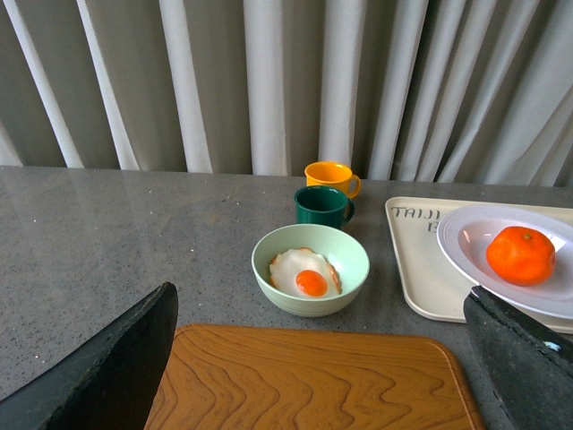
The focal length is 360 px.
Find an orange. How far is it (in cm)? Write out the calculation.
Location: (520, 254)
Edge pixels: (514, 283), (528, 229)
Size in the image = sqrt((528 - 514)^2 + (283 - 229)^2) = 56 px
Real size ≈ 6.7 cm
Depth = focal length * real size / size in the image = 360 * 6.7 / 56 = 43.1 cm
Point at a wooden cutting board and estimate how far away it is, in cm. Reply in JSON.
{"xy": [231, 376], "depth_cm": 31.6}
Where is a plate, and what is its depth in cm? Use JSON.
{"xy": [466, 230], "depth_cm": 52.3}
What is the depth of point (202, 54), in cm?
57.5
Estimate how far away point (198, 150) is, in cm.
67.0
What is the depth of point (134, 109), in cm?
63.3
